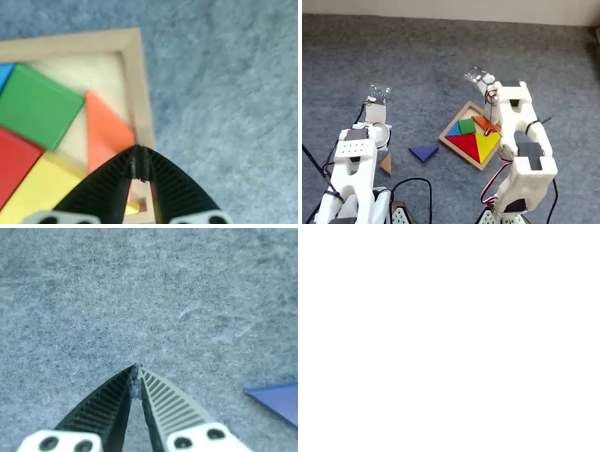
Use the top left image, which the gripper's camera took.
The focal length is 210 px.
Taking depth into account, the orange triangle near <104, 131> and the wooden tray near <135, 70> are 3.7 cm apart.
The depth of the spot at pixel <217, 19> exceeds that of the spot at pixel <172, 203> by 2.2 cm.
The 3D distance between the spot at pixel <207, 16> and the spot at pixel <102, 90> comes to 6.6 cm.
